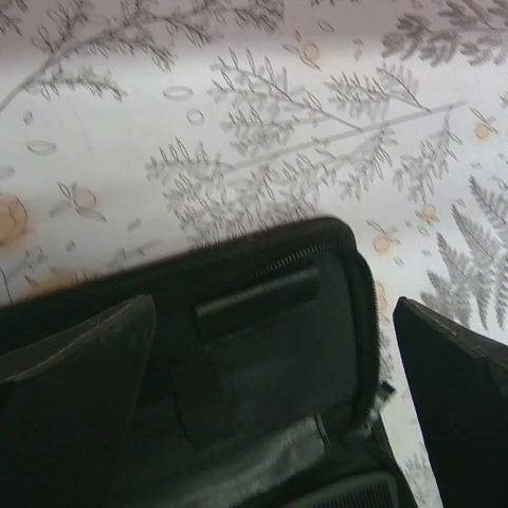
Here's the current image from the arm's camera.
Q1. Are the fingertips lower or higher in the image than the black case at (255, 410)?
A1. higher

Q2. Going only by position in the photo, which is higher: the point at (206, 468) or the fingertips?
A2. the fingertips

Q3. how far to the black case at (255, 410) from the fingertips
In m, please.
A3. 0.060 metres

